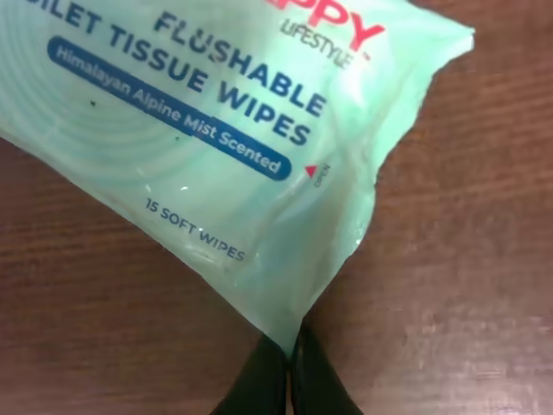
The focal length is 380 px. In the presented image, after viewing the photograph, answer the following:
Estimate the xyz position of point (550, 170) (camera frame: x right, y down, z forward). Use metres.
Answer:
(0.072, -0.010, 0.096)

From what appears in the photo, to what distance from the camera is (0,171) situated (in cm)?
11.1

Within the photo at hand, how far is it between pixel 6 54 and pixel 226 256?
7.4 centimetres

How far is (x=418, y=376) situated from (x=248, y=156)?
0.237 ft

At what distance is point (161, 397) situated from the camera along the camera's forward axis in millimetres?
104

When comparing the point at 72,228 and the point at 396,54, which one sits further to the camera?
the point at 72,228

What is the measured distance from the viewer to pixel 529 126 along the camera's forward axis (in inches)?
3.80

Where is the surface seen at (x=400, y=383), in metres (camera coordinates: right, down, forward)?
(0.033, 0.047, 0.098)

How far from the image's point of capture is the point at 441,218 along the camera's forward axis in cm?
9.8

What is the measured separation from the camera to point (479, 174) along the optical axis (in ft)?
0.319

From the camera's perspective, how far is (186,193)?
91mm

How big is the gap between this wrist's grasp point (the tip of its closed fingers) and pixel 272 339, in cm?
1.3

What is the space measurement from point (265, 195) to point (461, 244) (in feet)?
0.176

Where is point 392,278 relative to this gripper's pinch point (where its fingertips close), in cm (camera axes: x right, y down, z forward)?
(2.8, -1.6, 0.4)

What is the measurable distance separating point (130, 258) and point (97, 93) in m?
0.045

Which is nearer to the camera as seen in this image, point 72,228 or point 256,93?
point 256,93

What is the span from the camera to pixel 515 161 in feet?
0.317

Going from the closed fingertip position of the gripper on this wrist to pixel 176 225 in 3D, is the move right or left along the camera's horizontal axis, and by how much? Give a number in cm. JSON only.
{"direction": "left", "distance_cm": 2.7}

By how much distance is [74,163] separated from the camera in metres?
0.093

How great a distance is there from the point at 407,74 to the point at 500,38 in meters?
0.033

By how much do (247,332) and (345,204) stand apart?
0.044 metres

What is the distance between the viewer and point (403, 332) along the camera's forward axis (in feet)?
0.321

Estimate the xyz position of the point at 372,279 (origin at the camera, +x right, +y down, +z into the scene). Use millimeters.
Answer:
(26, 19, 99)
